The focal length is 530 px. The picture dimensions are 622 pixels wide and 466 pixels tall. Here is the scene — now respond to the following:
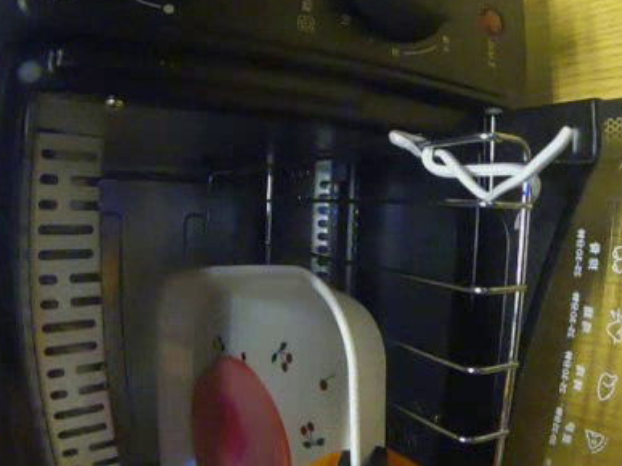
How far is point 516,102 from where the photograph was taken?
160mm

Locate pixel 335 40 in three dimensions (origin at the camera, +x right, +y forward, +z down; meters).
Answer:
(0.005, 0.129, -0.058)

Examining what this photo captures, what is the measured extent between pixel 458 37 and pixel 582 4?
0.221ft

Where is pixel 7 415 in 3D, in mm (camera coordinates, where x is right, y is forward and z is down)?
(-80, 111, 51)

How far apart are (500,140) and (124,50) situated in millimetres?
104

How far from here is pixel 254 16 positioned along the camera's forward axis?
4.67 inches

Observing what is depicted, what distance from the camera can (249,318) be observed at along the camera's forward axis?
0.208 metres

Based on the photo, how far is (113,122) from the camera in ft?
0.455

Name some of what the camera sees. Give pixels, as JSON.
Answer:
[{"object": "open toaster oven", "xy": [233, 187]}, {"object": "dish", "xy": [257, 363]}]

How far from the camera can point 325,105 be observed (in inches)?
5.36

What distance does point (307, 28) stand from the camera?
12.5 cm

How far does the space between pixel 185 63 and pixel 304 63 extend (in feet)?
0.099

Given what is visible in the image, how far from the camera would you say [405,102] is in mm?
146

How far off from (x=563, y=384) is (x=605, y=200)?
3.08 inches

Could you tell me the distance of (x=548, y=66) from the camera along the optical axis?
0.588 feet
